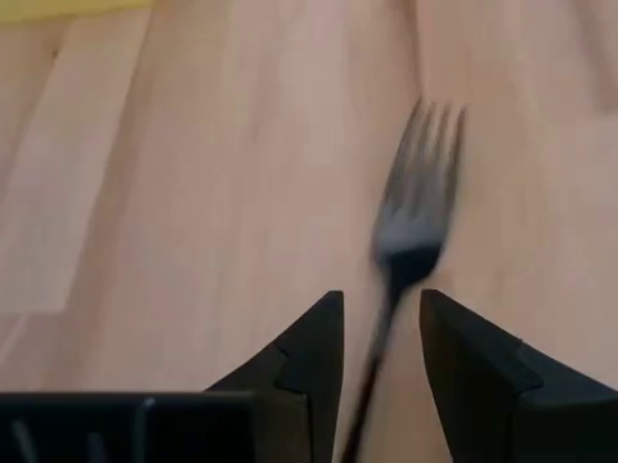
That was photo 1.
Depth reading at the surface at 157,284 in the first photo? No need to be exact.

161mm

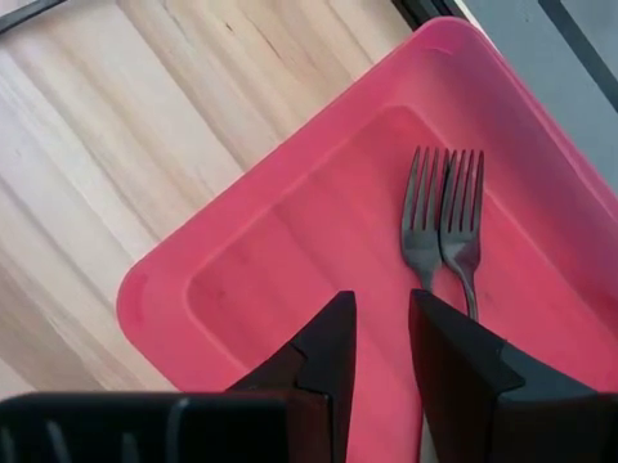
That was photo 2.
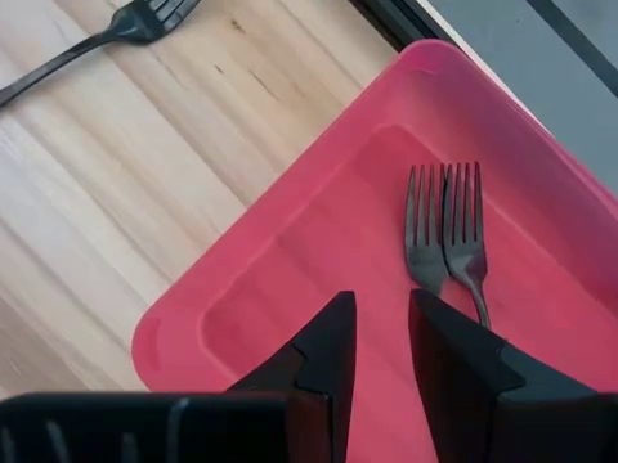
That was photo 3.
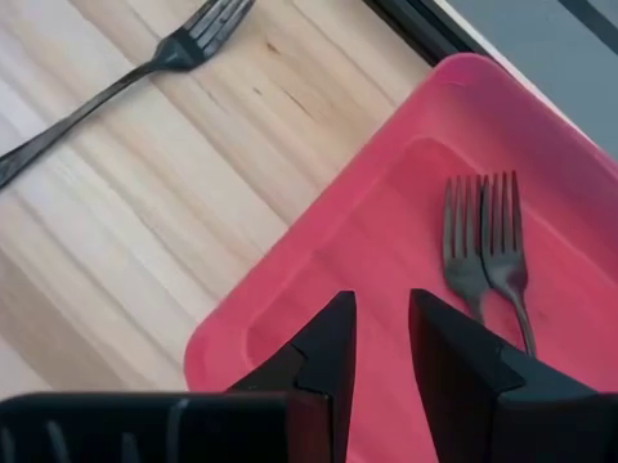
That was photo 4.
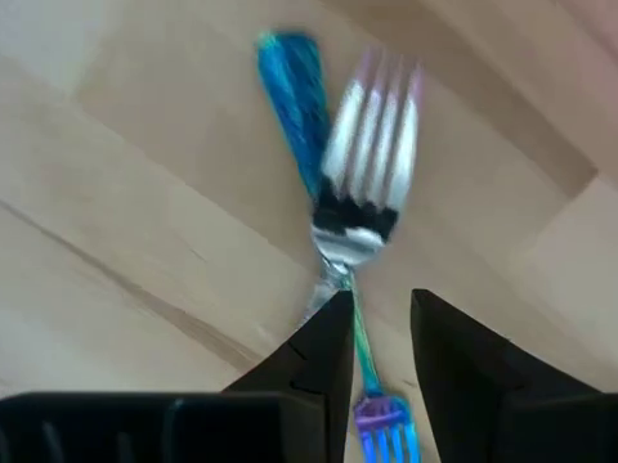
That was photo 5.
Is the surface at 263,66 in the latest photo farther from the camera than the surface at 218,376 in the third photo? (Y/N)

N

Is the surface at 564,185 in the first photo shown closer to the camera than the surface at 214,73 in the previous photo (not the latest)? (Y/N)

Y

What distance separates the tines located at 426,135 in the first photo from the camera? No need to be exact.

168mm

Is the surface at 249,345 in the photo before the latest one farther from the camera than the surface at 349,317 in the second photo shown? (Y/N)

Y

